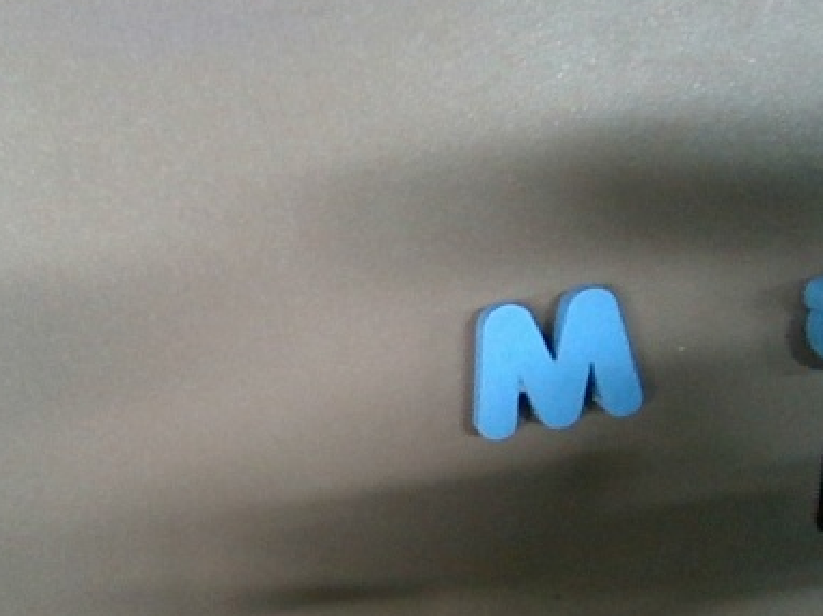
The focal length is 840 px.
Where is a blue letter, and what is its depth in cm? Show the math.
Position in the image: (593, 356)
Endpoints: (474, 376), (630, 346)
Size in the image = sqrt((630 - 474)^2 + (376 - 346)^2) = 159 px
True size ≈ 3.6 cm
Depth = focal length * true size / size in the image = 840 * 3.6 / 159 = 19.0 cm
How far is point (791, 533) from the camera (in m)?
0.212
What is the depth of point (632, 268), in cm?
19.3
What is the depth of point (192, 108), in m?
0.182
